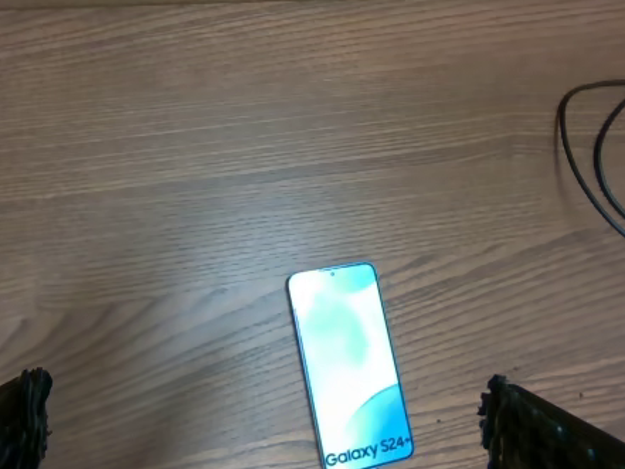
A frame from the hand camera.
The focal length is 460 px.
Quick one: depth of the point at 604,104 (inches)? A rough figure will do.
About 20 inches

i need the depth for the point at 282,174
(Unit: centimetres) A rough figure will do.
About 39 centimetres

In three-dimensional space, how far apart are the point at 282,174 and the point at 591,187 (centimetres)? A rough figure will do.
About 31 centimetres

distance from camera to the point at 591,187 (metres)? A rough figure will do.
About 0.48 metres

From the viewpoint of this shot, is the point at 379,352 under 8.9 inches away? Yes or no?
No

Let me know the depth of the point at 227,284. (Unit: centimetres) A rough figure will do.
About 36 centimetres

